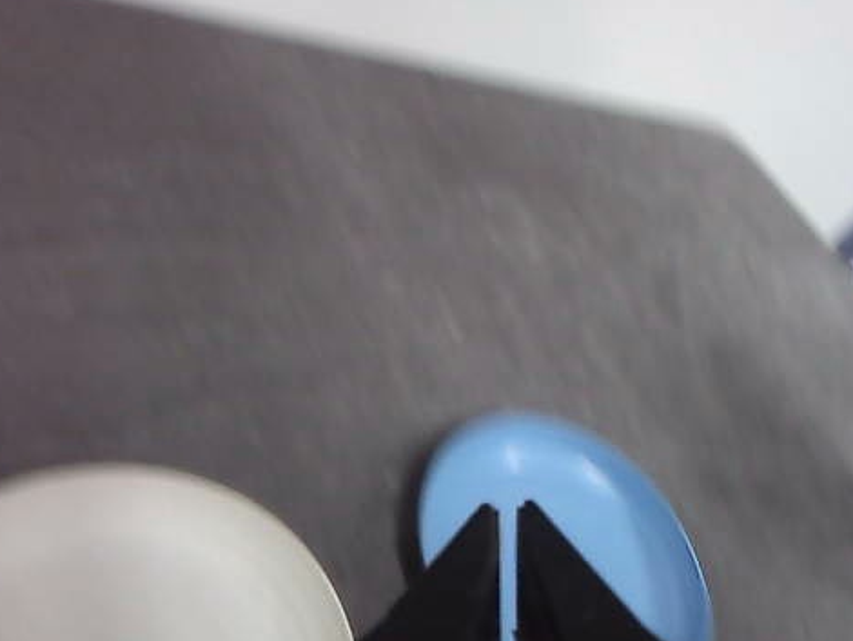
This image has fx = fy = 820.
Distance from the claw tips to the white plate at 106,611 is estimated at 317 mm.
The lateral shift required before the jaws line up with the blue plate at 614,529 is 69 mm right.
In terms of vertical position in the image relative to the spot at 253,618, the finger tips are further up.
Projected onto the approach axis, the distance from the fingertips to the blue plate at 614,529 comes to 363 mm.
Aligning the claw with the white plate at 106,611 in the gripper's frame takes 179 mm left and 174 mm down.
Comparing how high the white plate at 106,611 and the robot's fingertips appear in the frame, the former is lower.
